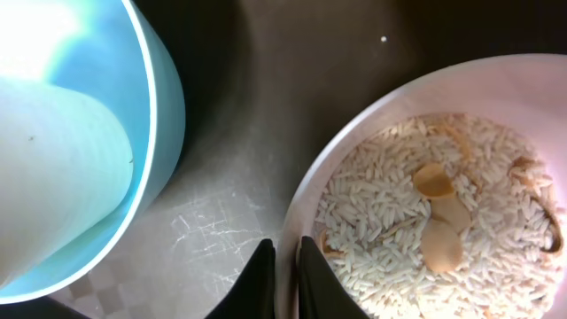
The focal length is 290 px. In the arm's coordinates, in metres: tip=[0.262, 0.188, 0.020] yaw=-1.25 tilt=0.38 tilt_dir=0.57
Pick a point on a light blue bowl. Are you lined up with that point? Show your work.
Light blue bowl: pixel (81, 44)
Where the gripper would land: (287, 234)
Error right in the image ≈ -0.092 m
Error up in the image ≈ 0.082 m
Image right, in the arm's axes = (cos(yaw), sin(yaw)) = (cos(-1.25), sin(-1.25)) = (0.315, -0.949)
Image up, in the arm's axes = (-sin(yaw), cos(yaw)) = (0.949, 0.315)
Move = error right × image right + error up × image up = -0.092 × (0.315, -0.949) + 0.082 × (0.949, 0.315) = (0.049, 0.113) m
New position = tip + move = (0.262, 0.188) + (0.049, 0.113) = (0.311, 0.301) m
Distance to move = √(0.049² + 0.113²) = 0.123 m
Lined up (within 0.02 m)? 0.123 ≥ 0.02, so no
